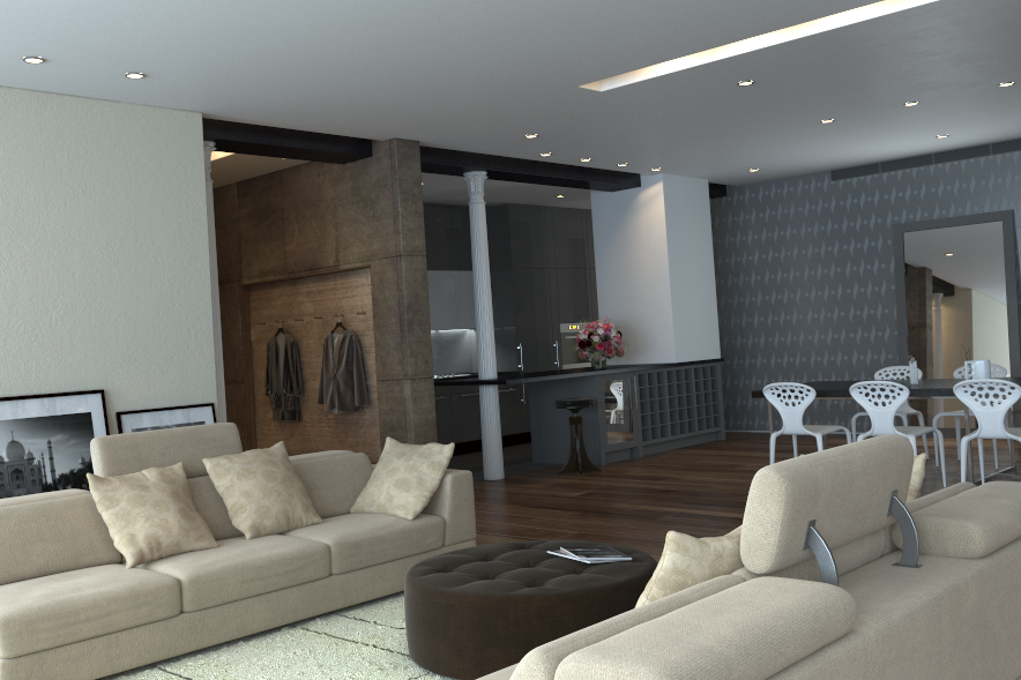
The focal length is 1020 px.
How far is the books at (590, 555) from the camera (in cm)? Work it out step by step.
Endpoints: (547, 553), (631, 558)
Real size ≈ 35.2 cm
Size in pixels = sqrt((631 - 547)^2 + (558 - 553)^2) = 84 px
Distance = focal length * real size / size in pixels = 1020 * 35.2 / 84 = 427.4 cm
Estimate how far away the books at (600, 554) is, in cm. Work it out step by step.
Endpoints: (562, 554), (631, 556)
Real size ≈ 28.8 cm
Size in pixels = sqrt((631 - 562)^2 + (556 - 554)^2) = 69 px
Distance = focal length * real size / size in pixels = 1020 * 28.8 / 69 = 425.7 cm
